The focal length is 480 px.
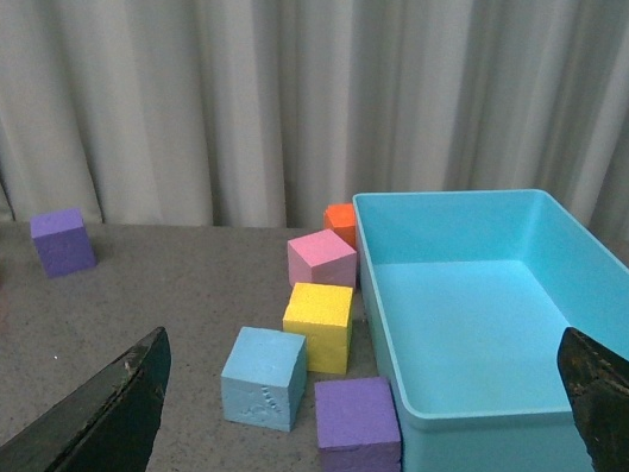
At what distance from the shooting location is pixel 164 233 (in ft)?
2.298

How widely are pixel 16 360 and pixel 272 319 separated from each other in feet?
0.876

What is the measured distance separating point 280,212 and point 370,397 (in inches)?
15.38

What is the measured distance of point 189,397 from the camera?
1.452ft

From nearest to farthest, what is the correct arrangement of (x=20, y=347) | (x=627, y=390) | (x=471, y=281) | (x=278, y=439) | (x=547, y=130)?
(x=627, y=390)
(x=278, y=439)
(x=20, y=347)
(x=471, y=281)
(x=547, y=130)

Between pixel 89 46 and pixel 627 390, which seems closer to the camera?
pixel 627 390

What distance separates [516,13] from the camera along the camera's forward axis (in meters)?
0.601

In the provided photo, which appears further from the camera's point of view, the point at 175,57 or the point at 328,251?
the point at 175,57

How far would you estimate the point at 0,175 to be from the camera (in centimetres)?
71.8

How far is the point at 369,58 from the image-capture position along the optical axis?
617 mm

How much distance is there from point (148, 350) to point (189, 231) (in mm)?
638

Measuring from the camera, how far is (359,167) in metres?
0.686

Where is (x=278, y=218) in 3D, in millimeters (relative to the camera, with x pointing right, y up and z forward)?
(-53, 27, 711)

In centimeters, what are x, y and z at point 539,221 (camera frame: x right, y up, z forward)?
(27.9, 1.8, 58.5)

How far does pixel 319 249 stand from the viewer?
0.544 metres

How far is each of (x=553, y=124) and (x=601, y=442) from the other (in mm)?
659

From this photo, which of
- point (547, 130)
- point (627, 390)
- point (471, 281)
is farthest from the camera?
point (547, 130)

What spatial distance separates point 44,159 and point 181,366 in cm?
39.7

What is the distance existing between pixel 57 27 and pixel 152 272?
338 mm

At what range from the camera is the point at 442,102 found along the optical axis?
0.623m

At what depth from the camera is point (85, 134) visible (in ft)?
2.230

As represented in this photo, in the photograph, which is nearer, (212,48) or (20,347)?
(20,347)

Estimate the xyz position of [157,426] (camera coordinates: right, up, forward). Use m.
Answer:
(-0.031, -0.038, 0.093)
